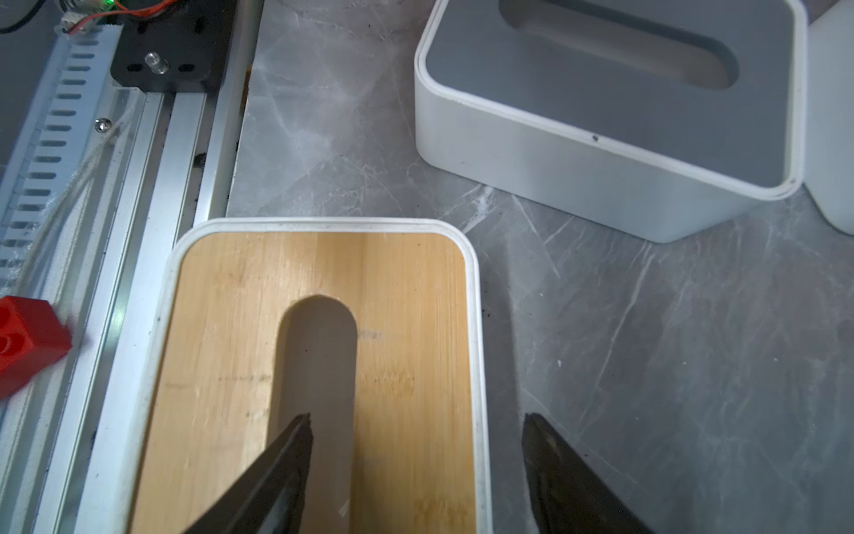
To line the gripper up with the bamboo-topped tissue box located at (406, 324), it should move 0.5 cm to the left and 1.5 cm up.
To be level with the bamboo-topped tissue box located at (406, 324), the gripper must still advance 3.2 cm.
